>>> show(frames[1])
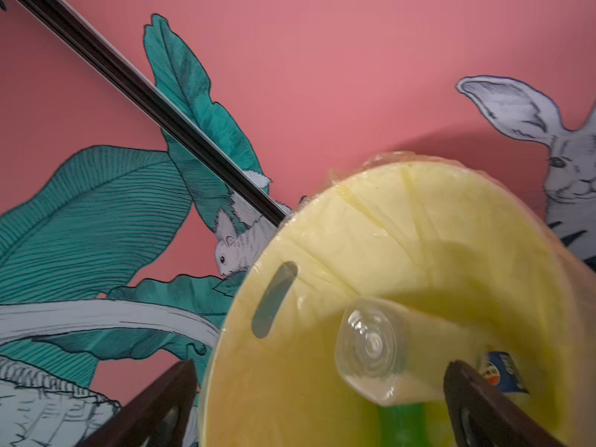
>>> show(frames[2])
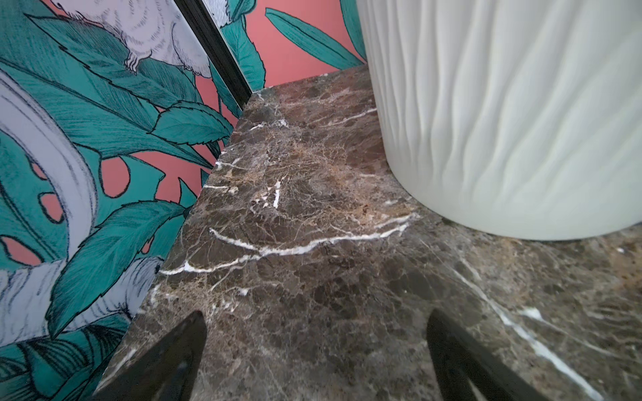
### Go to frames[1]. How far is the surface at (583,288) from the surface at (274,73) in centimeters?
Straight line: 36.1 cm.

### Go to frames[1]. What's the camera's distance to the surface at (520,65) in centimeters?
It's 20.9 cm away.

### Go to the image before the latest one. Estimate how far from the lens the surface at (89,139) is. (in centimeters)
Somewhere near 45.0 cm.

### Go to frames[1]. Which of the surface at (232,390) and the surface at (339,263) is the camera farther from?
It would be the surface at (339,263).

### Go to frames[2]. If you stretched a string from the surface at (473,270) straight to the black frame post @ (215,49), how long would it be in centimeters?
About 50.7 cm, straight-line.

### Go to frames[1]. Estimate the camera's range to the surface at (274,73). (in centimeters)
It's roughly 34.6 cm from the lens.

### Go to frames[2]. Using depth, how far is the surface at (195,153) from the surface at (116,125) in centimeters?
Roughly 12.1 cm in a straight line.

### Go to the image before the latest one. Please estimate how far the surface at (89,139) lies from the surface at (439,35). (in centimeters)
Approximately 52.4 cm.

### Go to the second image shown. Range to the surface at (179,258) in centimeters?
Close to 26.9 cm.

